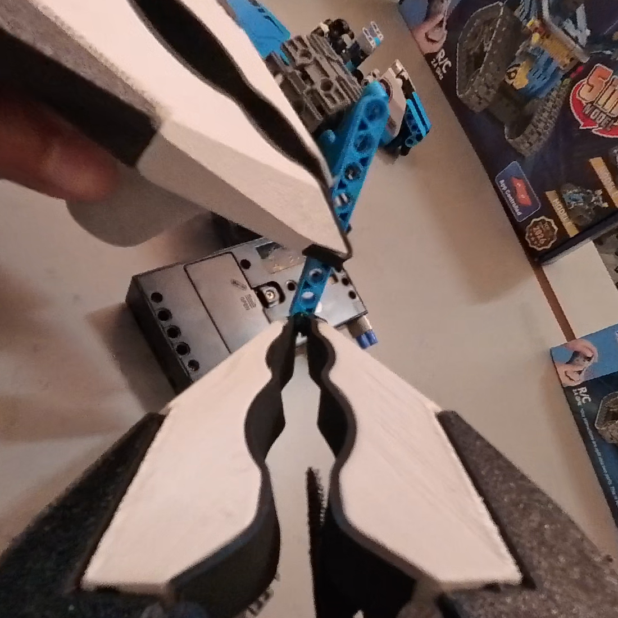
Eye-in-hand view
- Answer this for the image: the spot at (493,436) closer to the camera than the spot at (400,224)? Yes or no?
- Yes.
- What's the camera's distance to the spot at (109,313), in inches?
- 8.0 inches.
- distance from camera to the spot at (594,423), in inches?
- 14.2 inches.
- Tell me the distance from the camera to the spot at (395,43). Give it in inches.
- 19.7 inches.
- Checking: how far is the spot at (493,436) from the spot at (109,313), in inches?
- 10.1 inches.
- Say how far the spot at (594,423) is from the spot at (395,43). Give it in inches.
- 16.1 inches.
- What's the z-distance of the spot at (541,21) from the camera, in inches?
- 16.8 inches.
